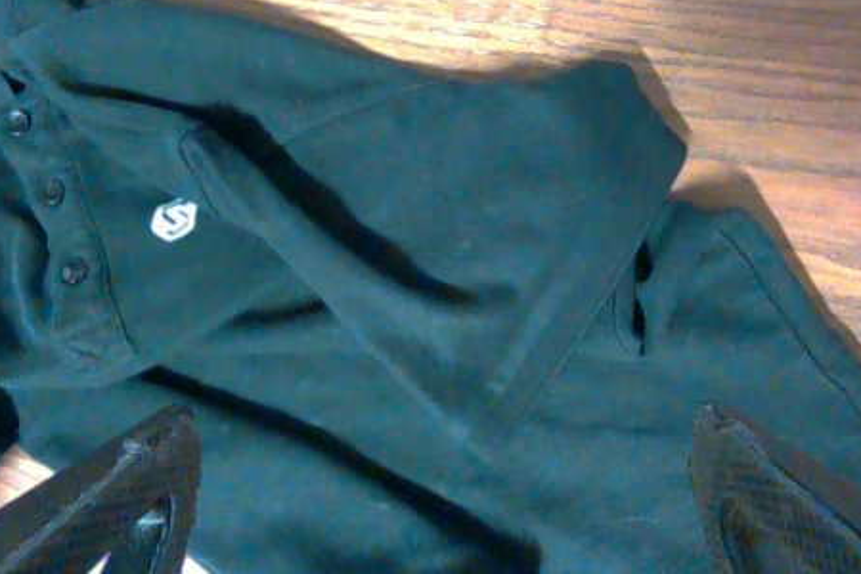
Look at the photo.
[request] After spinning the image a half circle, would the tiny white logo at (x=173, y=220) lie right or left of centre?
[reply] Right
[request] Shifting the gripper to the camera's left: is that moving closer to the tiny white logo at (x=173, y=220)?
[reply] Yes
